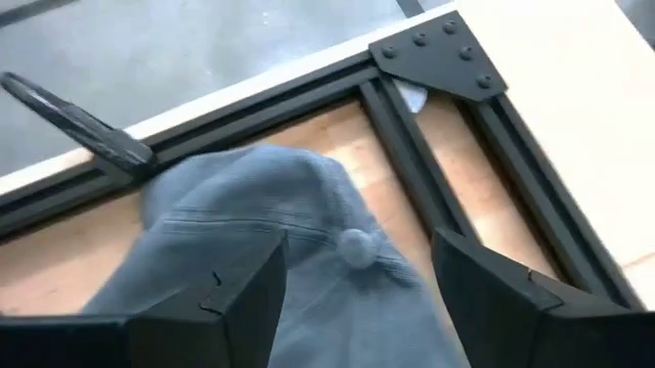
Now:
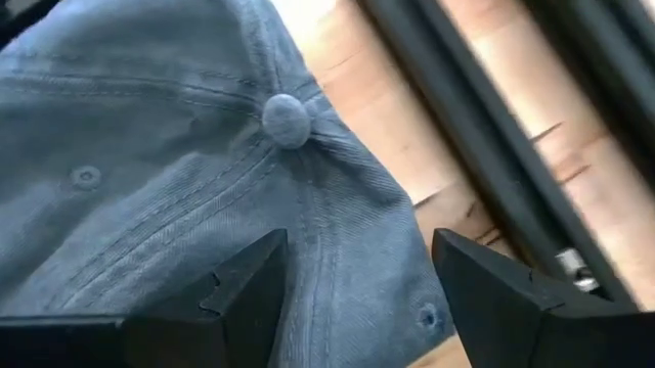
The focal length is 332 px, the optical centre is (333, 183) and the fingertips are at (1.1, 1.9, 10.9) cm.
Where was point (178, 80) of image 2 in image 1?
[280, 220]
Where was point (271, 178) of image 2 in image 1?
[344, 293]
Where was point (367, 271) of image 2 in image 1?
out of view
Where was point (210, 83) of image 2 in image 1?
[301, 222]
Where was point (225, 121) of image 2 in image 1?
[309, 249]
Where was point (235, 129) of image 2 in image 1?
[316, 255]
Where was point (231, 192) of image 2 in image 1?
[313, 306]
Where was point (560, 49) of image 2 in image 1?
[534, 233]
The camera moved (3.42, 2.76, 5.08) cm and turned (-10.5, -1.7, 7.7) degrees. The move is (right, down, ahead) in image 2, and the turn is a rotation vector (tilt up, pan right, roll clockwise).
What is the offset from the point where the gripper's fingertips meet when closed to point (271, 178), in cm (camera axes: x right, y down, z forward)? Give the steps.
Same point in image 1: (344, 293)
Lens distortion: small
Without the rotation = (344, 293) rotated by (10.5, 1.7, -7.7) degrees = (363, 226)
Shift in x = 363 - 271 = 92 px
Pixels from centre = 363 - 333 = 30 px
Depth = (focal length × move right - pixels from centre × move ahead) / shift = (332 × 3.42 - 30 × 5.08) / 92 = (1135.44 - 152.4) / 92 = 983.04 / 92 = 10.7 cm
Right of the camera = (x - centre x) × depth / focal length = (271 - 333) × 10.7 / 332 = -2.0 cm
Down from the camera = (y - centre y) × depth / focal length = (178 - 183) × 10.7 / 332 = -0.2 cm
From the fingertips = (right, down, depth) - fingertips = (-2.0, -0.2, 10.7) - (1.1, 1.9, 10.9) = (-3.1, -2.1, -0.2) cm
Between the fingers? no
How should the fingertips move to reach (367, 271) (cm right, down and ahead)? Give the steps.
Same point in image 1: out of view, so can't triangulate
Depth by eye ≈ 10.2 cm
Right of the camera = (x - centre x) × depth / focal length = (367 - 333) × 10.2 / 332 = 1.0 cm
Down from the camera = (y - centre y) × depth / focal length = (271 - 183) × 10.2 / 332 = 2.7 cm
From the fingertips = (right, down, depth) - fingertips = (1.0, 2.7, 10.2) - (1.1, 1.9, 10.9) = (-0.1, 0.8, -0.7) cm
Between the fingers? yes
